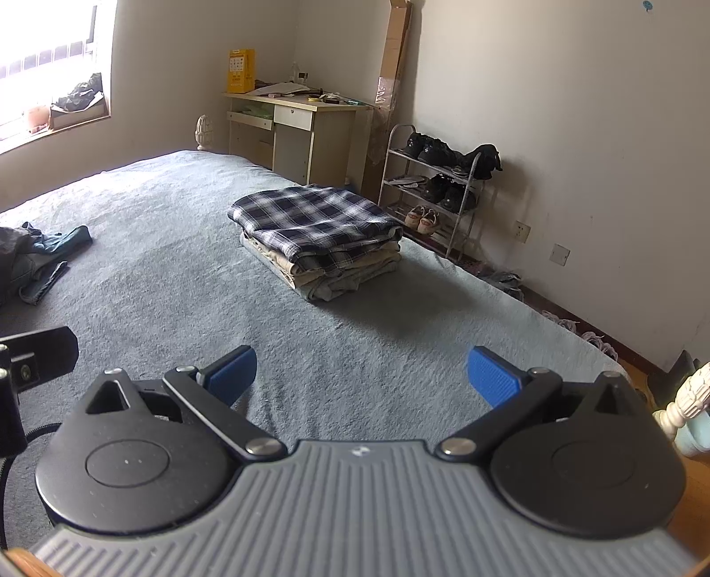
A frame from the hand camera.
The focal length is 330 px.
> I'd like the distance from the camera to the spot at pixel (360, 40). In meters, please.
Approximately 1.448 meters
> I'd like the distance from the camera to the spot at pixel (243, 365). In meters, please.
Approximately 0.112 meters
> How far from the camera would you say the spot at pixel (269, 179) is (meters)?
Approximately 0.933 meters
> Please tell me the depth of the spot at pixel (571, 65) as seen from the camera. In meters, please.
Approximately 0.978 meters
